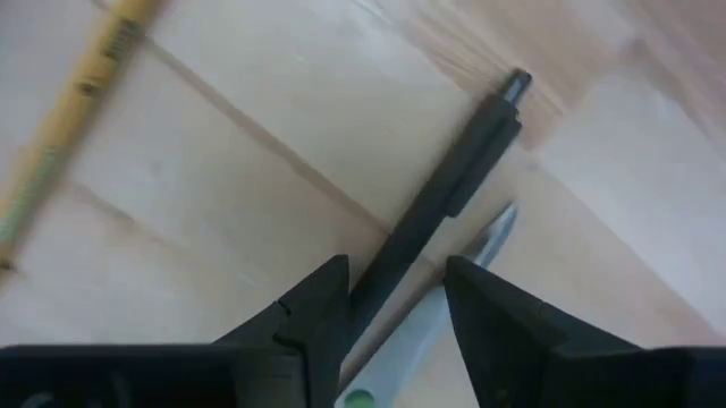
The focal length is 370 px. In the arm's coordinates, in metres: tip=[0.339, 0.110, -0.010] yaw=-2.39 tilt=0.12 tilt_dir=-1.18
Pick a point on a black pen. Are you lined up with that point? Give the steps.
Black pen: pixel (455, 186)
Going straight down, the gripper lands at: (397, 265)
Gap right in the picture ≈ 0.016 m
Gap up in the picture ≈ 0.023 m
Picture right, in the arm's axes = (cos(yaw), sin(yaw)) = (cos(-2.39), sin(-2.39)) = (-0.731, -0.683)
Picture up, in the arm's axes = (-sin(yaw), cos(yaw)) = (0.683, -0.731)
Move = gap right × picture right + gap up × picture up = 0.016 × (-0.731, -0.683) + 0.023 × (0.683, -0.731) = (0.004, -0.028) m
New position = tip + move = (0.339, 0.110) + (0.004, -0.028) = (0.343, 0.082) m
Length of the move = √(0.004² + (-0.028)²) = 0.028 m
Lined up (within 0.02 m)? 0.028 ≥ 0.02, so no
